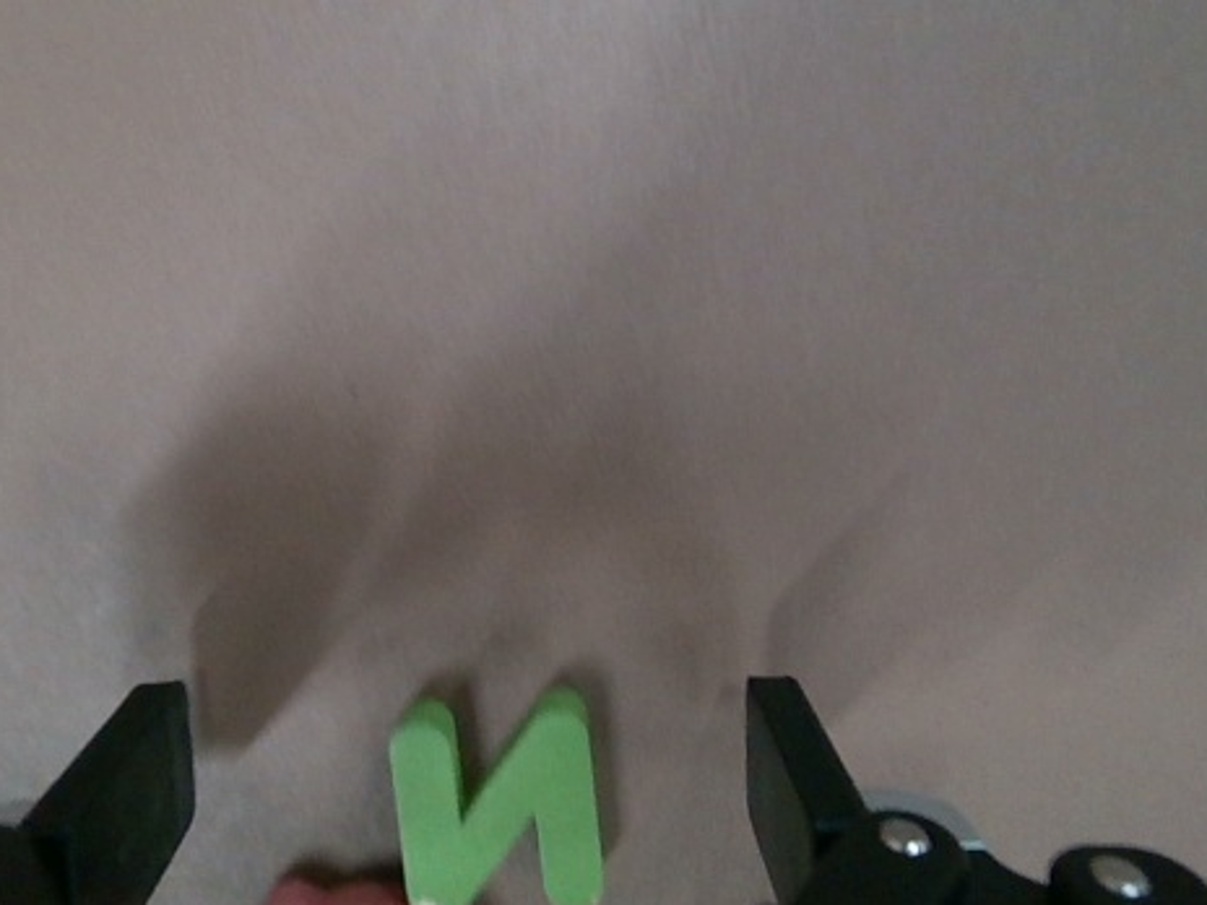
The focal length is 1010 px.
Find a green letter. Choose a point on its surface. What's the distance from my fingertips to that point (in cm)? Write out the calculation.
Where the fingertips would meet: at (467, 703), depth ≈ 16.4 cm
Green letter: at (542, 786), depth ≈ 14.9 cm
Forward = object depth - fingertip depth = 14.9 - 16.4 = -1.5 cm
Right of the fingertips ≈ 1.2 cm
Down from the fingertips ≈ 0.7 cm
Straight-line distance = sqrt(forward^2 + right^2 + down^2) = sqrt((-1.5)^2 + 1.2^2 + 0.7^2) = 2.0 cm
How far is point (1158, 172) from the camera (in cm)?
14.6
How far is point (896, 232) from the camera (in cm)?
14.7
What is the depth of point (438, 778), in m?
0.148
